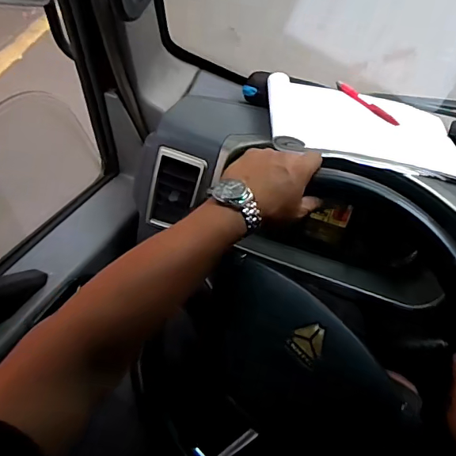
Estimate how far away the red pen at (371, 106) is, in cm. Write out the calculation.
Edge pixels: (336, 82), (399, 125)
True size across the view ≈ 12.9 cm
Size in the image = √((399 - 336)² + (125 - 82)²) = 76 px
Focal length ≈ 450 px
Distance = focal length × true size / size in the image = 450 × 12.9 / 76 = 76.4 cm
